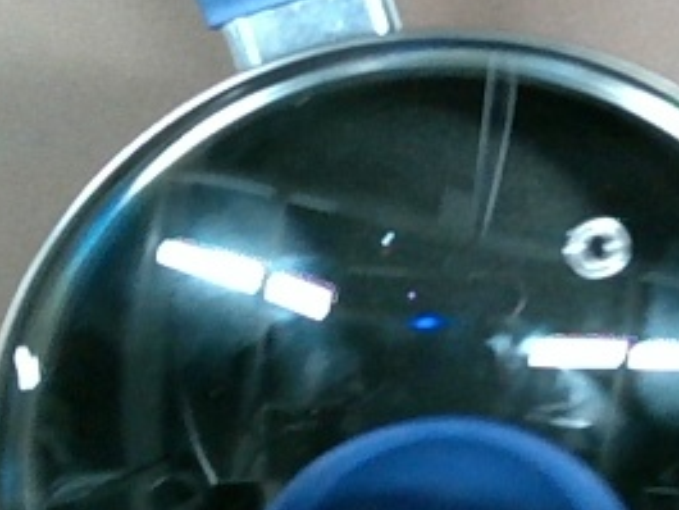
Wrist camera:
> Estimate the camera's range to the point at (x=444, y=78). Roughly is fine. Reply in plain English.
The photo places the point at (x=444, y=78) at a depth of 171 mm.
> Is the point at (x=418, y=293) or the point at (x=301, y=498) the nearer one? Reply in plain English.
Out of the point at (x=418, y=293) and the point at (x=301, y=498), closest to the camera is the point at (x=301, y=498).
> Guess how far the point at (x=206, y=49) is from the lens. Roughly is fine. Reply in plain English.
Along the camera's viewing axis, the point at (x=206, y=49) is 265 mm out.
